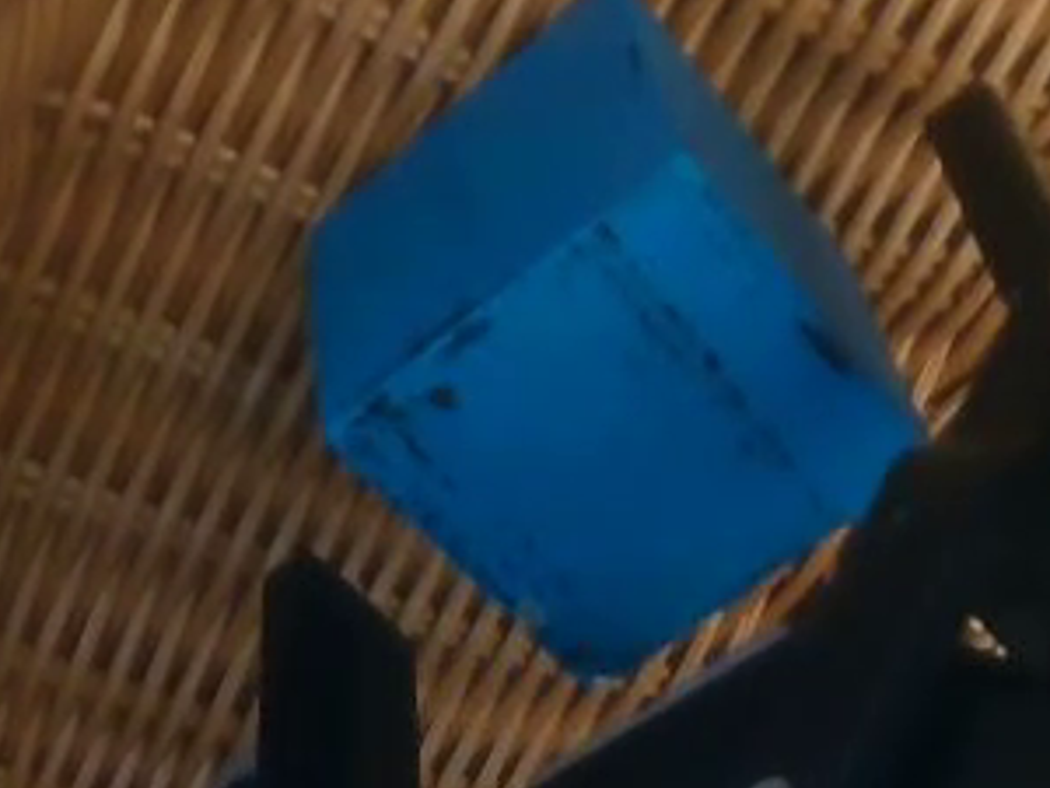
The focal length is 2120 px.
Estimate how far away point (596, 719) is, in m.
0.321
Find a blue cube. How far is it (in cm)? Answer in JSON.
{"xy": [603, 358], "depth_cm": 22.3}
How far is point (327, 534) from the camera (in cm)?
29.6
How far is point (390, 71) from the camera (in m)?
0.261
